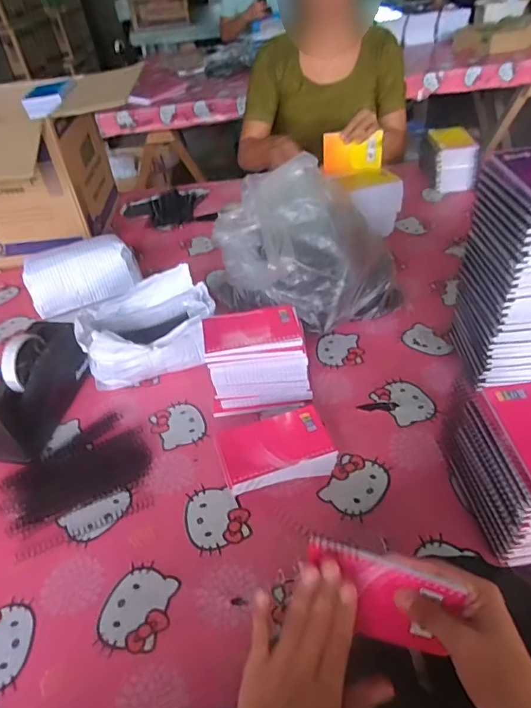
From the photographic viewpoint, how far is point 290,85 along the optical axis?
4.203ft

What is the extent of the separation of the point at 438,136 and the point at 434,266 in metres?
0.447

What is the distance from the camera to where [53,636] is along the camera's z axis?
48.5 centimetres

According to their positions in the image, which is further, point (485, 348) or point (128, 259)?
point (128, 259)

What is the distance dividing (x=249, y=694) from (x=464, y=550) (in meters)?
0.271

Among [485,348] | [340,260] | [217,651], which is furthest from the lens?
[340,260]

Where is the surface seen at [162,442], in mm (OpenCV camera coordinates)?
(-144, 125, 661)

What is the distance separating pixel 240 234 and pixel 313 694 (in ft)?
2.070

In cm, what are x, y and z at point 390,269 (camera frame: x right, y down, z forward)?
(21.8, -14.8, 83.3)

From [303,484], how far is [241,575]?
0.133 m

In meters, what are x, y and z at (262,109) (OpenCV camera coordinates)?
(-0.008, -0.674, 1.315)

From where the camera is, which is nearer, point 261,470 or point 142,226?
point 261,470

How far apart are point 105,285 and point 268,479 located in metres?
0.534

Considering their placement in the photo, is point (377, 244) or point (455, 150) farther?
point (455, 150)

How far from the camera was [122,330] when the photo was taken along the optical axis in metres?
0.782

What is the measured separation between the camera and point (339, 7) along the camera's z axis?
1242 millimetres

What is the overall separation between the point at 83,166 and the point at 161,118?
4.055 ft

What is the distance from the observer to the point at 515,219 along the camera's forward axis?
529mm

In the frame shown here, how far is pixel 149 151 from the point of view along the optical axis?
7.724 ft

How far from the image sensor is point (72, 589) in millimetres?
518

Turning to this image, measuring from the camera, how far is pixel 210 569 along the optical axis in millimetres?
522

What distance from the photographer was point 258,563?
0.522 m

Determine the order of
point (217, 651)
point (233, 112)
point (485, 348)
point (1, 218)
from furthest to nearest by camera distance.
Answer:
point (233, 112) → point (1, 218) → point (485, 348) → point (217, 651)
